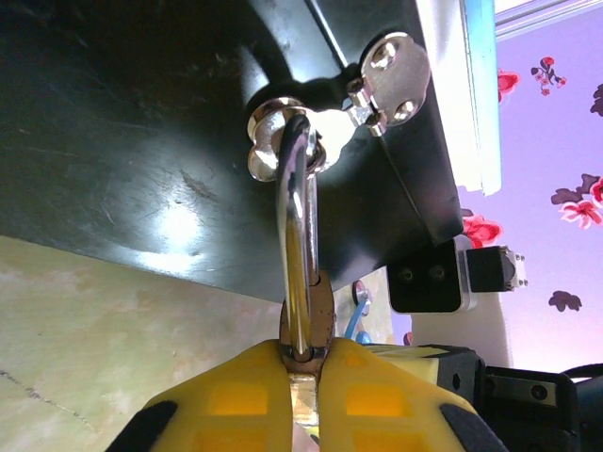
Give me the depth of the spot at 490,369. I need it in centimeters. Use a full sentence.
The spot at 490,369 is at a depth of 17.0 centimetres.
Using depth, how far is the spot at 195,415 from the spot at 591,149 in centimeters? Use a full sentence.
Measured point to point, the spot at 195,415 and the spot at 591,149 are 74.5 centimetres apart.
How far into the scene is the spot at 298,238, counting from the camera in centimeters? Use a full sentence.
Measured from the camera, the spot at 298,238 is 6.8 centimetres away.
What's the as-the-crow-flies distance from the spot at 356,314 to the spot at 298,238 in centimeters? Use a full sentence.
Going straight from the spot at 356,314 to the spot at 298,238 covers 35.5 centimetres.
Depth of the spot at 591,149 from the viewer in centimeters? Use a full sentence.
The distance from the camera to the spot at 591,149 is 59.9 centimetres.
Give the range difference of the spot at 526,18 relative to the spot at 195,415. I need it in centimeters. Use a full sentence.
Along the viewing axis, the spot at 526,18 lies beyond the spot at 195,415 by 59.3 centimetres.
